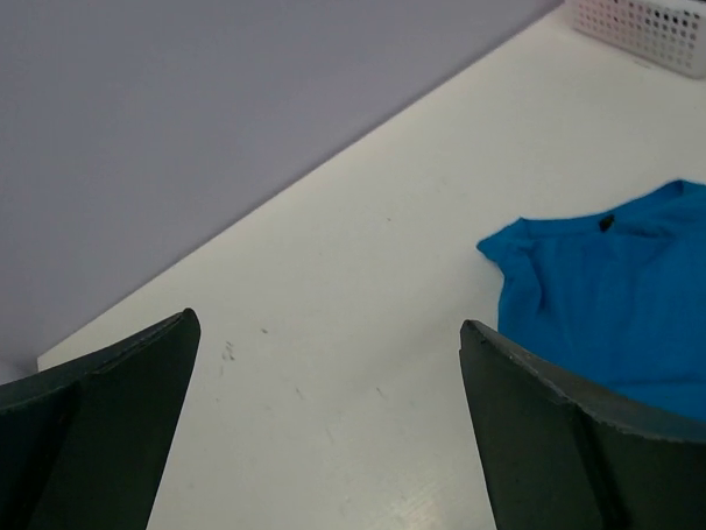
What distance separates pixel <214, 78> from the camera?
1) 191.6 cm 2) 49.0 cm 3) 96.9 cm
2
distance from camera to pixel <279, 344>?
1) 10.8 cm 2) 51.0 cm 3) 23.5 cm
2
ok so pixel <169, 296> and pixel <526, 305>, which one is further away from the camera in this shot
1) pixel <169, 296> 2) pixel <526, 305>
1
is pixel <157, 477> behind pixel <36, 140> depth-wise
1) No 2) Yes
1
